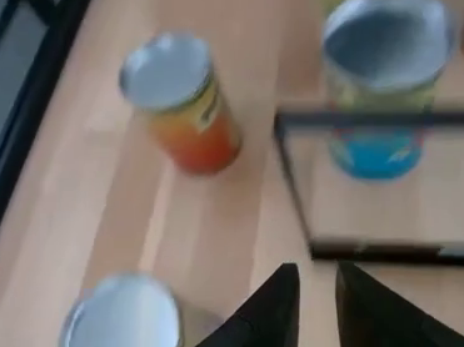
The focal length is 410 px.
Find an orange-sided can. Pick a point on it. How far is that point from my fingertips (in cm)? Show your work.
Where the fingertips would meet: pixel (315, 278), depth: about 11.0 cm
Orange-sided can: pixel (166, 79), depth: about 27.8 cm
Forward = object depth - fingertip depth = 27.8 - 11.0 = 16.8 cm
Right of the fingertips: about -8.6 cm
Down from the fingertips: about -10.8 cm
Straight-line distance = sqrt(forward^2 + right^2 + down^2) = sqrt(16.8^2 + (-8.6)^2 + (-10.8)^2) = 21.7 cm
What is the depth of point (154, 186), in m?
0.359
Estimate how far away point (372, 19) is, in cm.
21.3
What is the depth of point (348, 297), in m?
0.089
